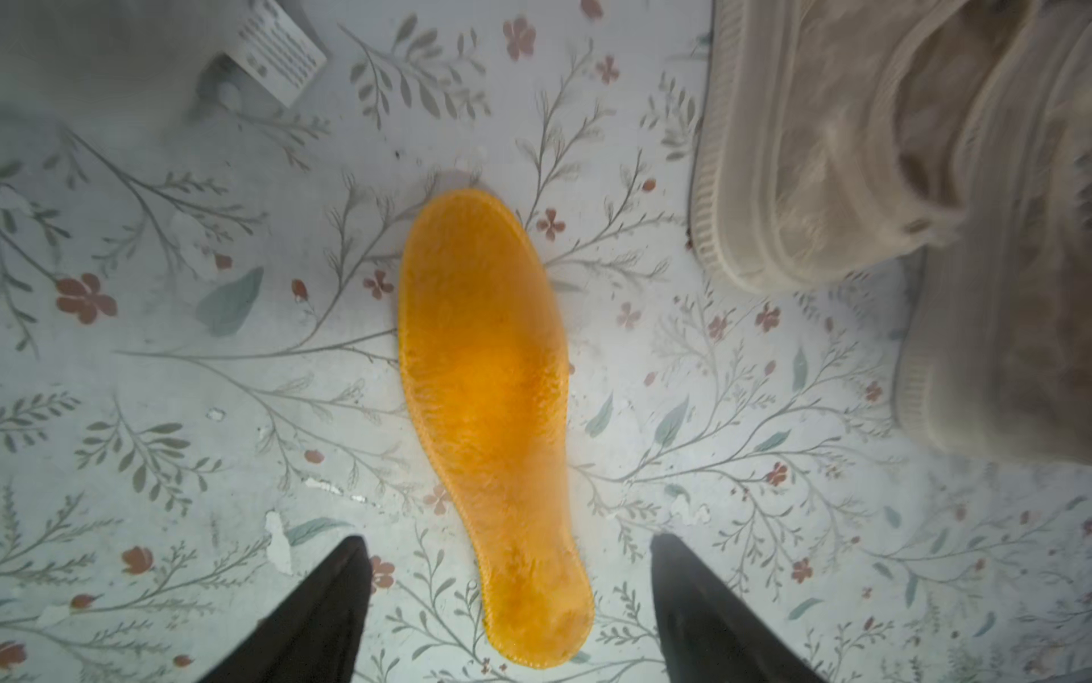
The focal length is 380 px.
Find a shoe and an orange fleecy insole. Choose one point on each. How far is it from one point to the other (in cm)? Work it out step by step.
Shoe: at (851, 93), depth ≈ 14.2 cm
Orange fleecy insole: at (483, 349), depth ≈ 16.8 cm
Gap across the image ≈ 16.6 cm
Depth gap = 16.8 − 14.2 = 2.6 cm
Total distance = √(gap across the image² + depth gap²) = √(16.6² + 2.6²) = 16.8 cm
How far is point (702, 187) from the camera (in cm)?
19.0
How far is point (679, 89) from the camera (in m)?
0.191
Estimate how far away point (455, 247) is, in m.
0.163
